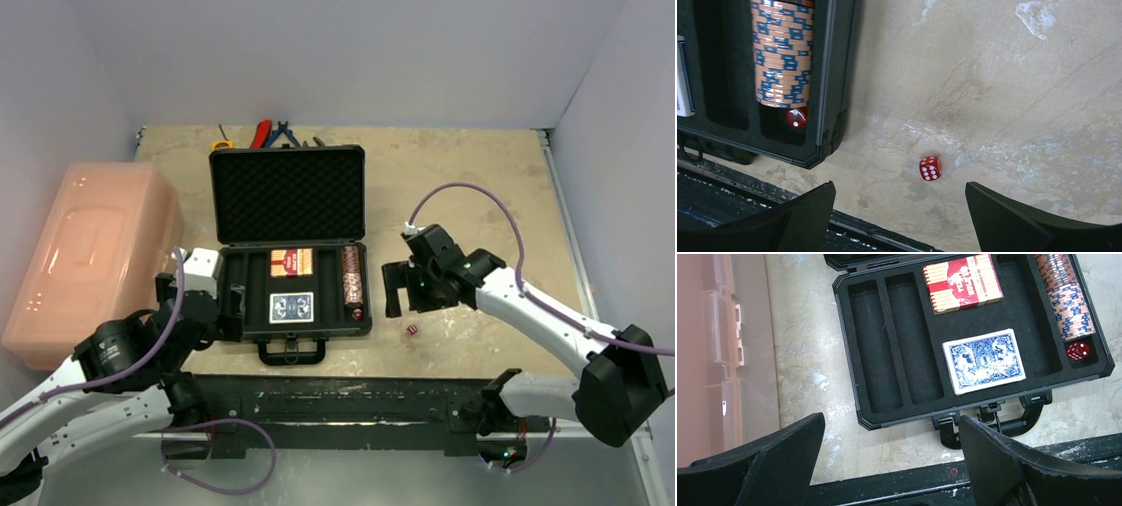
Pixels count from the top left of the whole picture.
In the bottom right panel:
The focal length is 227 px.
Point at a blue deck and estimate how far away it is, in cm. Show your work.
Position in the image: (984, 360)
Edges: (948, 369), (1019, 352)
Size in the image = sqrt((1019 - 948)^2 + (369 - 352)^2) = 73 px
Actual size ≈ 9.2 cm
Distance from the camera = focal length * actual size / size in the image = 227 * 9.2 / 73 = 28.6 cm
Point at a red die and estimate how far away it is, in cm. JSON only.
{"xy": [1078, 349], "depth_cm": 29.7}
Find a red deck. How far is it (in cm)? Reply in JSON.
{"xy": [963, 283], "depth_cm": 29.1}
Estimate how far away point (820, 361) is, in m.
0.34
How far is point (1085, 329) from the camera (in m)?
0.28
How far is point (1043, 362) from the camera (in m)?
0.31
